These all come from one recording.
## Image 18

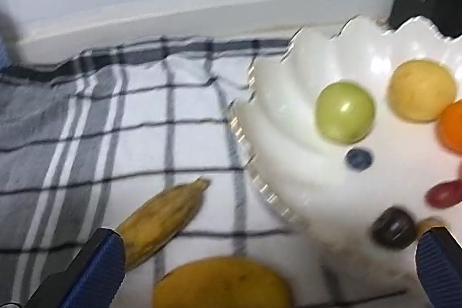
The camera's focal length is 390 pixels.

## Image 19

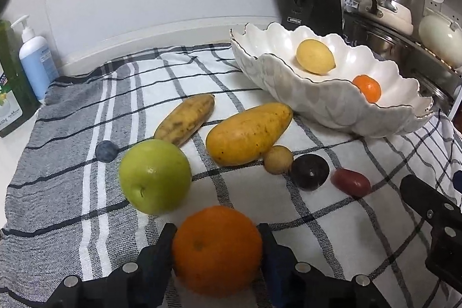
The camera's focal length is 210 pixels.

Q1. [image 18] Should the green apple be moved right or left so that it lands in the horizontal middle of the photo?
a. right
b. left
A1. b

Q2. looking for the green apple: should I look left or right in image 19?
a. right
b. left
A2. b

